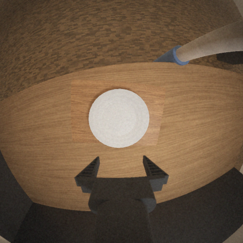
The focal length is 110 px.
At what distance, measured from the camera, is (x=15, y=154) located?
0.453 metres

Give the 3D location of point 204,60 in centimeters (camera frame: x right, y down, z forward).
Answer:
(133.2, -97.0, 122.8)

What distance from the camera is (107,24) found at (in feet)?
3.432

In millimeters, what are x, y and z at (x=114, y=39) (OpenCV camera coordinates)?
(-88, -1026, 1118)

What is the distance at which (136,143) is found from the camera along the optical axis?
1.537 feet

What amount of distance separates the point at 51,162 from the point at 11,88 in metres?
1.771

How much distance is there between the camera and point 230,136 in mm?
521

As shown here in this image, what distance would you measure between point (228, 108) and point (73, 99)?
0.867 m

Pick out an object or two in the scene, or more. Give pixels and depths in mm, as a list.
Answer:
- plate [118,118]: 430 mm

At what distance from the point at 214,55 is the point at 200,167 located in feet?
6.294

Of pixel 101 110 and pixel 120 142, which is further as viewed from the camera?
pixel 120 142

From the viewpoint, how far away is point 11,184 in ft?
1.459

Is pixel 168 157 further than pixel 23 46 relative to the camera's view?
No

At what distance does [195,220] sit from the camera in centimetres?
38.8

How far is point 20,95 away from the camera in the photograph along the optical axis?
37.1cm

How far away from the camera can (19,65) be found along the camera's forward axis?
1056mm

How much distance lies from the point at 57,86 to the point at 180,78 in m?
0.511
